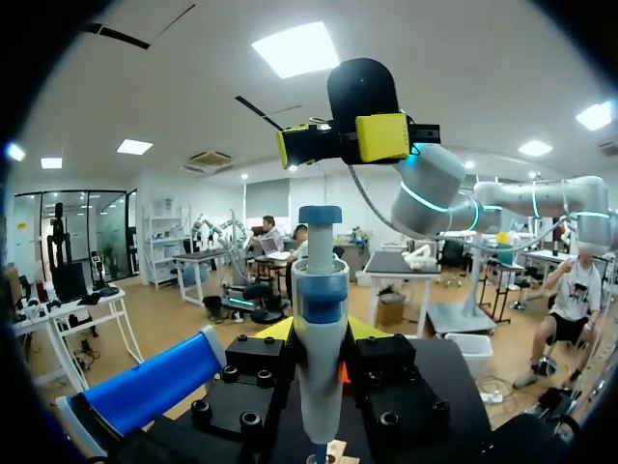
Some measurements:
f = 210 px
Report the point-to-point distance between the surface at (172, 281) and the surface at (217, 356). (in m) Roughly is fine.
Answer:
Roughly 4.7m
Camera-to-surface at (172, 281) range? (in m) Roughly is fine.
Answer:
Roughly 3.7m
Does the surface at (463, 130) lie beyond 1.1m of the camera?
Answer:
Yep
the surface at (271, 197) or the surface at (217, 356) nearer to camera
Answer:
The surface at (217, 356)
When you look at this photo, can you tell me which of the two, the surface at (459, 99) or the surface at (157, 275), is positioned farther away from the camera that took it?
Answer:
The surface at (157, 275)
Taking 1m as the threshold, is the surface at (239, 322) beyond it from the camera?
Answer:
Yep
